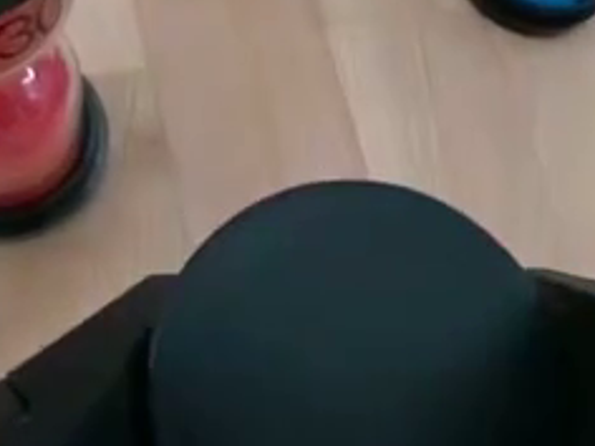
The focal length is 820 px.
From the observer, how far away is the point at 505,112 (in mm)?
218

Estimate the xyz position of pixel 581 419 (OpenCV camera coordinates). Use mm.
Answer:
(30, 21, 90)

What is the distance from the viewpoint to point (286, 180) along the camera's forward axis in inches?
7.82

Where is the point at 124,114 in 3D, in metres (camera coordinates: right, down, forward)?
(-0.041, -0.026, 0.195)

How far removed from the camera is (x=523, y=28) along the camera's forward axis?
225 mm

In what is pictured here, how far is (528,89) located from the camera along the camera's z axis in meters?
0.22

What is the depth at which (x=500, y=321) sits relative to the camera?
3.54 inches

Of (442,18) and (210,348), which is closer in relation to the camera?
(210,348)

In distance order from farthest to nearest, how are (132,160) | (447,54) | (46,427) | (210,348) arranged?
1. (447,54)
2. (132,160)
3. (210,348)
4. (46,427)

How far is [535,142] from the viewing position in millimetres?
217

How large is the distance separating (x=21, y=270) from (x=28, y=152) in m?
0.03

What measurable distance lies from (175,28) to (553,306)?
0.454 feet

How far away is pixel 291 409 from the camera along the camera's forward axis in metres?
0.08

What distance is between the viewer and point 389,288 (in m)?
0.09

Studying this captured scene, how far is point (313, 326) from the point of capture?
3.42 inches

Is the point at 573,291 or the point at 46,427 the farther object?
the point at 573,291

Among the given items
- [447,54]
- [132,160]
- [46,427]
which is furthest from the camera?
[447,54]

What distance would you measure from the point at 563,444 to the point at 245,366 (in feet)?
0.11

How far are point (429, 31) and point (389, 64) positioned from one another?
0.02 meters

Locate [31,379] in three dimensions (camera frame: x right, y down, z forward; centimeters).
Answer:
(-2.4, 1.4, 7.5)

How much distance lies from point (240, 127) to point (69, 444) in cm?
14.3

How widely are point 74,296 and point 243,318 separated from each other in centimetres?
10.3
